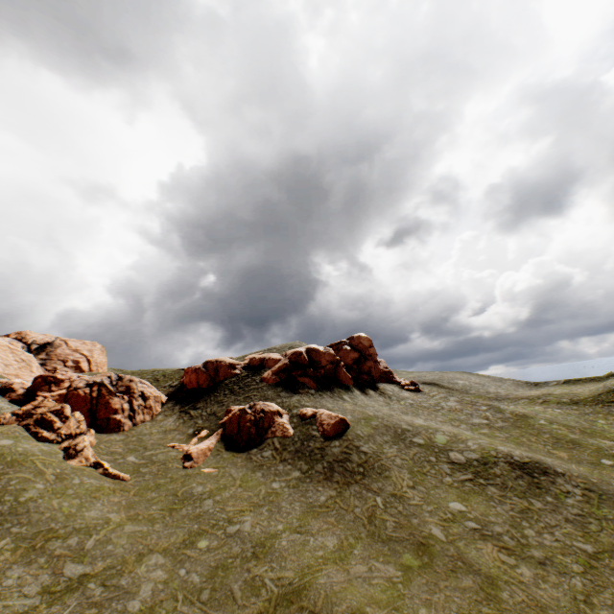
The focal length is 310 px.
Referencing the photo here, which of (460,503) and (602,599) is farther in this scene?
(460,503)

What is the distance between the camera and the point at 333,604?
44.2 feet

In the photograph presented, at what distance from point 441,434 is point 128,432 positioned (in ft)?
101

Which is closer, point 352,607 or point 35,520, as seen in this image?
point 352,607

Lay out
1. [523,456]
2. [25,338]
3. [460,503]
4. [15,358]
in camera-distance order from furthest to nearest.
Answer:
1. [25,338]
2. [15,358]
3. [523,456]
4. [460,503]

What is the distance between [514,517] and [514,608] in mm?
7348

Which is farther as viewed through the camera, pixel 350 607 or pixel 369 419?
pixel 369 419

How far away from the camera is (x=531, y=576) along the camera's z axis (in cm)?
1600

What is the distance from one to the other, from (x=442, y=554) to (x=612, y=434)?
32046 millimetres

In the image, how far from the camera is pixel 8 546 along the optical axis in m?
14.6

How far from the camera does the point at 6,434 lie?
2175cm

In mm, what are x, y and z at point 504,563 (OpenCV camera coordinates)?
(10656, 13871, 16594)

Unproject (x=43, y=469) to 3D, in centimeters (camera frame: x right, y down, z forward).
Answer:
(-1683, 1040, 1962)

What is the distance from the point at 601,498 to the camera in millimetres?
21875

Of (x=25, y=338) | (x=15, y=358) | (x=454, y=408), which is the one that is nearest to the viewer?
(x=454, y=408)

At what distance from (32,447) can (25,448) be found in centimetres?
56

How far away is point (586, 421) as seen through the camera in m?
38.7

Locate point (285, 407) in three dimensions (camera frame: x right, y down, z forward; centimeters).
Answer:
(-225, 1043, 3194)

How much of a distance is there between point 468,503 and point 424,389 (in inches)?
1059

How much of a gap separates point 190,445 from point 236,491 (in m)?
8.62

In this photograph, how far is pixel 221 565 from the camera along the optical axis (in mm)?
15555

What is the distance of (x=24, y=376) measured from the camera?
4678 centimetres

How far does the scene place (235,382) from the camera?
3906cm
